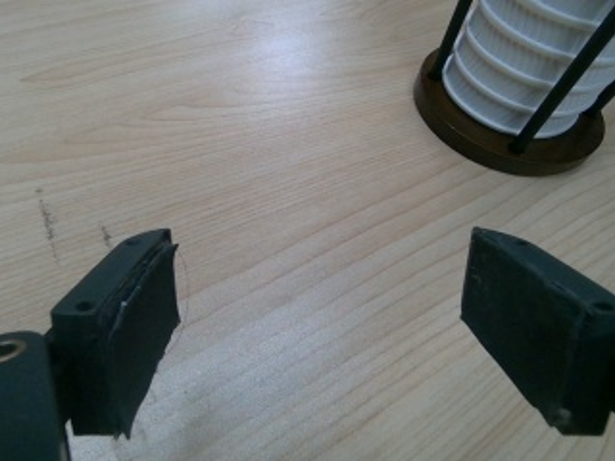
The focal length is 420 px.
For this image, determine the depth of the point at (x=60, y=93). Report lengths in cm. About 21.0 centimeters.
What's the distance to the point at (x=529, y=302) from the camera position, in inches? About 3.2 inches.
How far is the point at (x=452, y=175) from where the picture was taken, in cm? About 22.2 centimeters.
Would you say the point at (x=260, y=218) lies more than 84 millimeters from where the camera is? Yes.
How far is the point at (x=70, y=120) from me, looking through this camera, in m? About 0.201 meters.
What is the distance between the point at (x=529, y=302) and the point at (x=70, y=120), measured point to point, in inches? About 8.4 inches.
